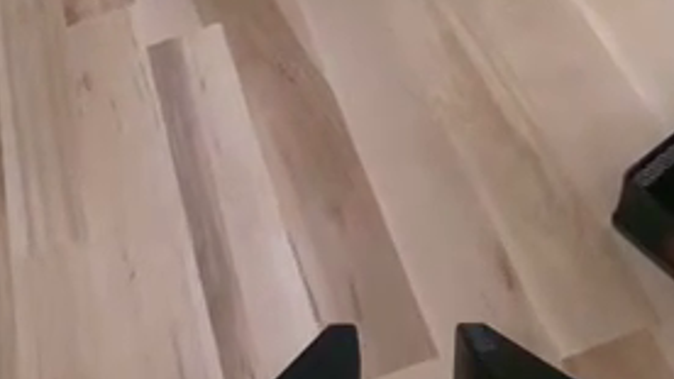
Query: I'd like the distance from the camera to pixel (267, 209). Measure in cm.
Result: Around 37.1 cm
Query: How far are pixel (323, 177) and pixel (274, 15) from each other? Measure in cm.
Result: Around 11.4 cm
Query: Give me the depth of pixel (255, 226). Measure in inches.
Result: Around 14.4 in
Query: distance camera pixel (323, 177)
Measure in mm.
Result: Around 376 mm
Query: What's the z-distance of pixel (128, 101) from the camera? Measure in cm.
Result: Around 42.3 cm
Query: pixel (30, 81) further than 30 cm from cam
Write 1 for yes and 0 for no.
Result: 1
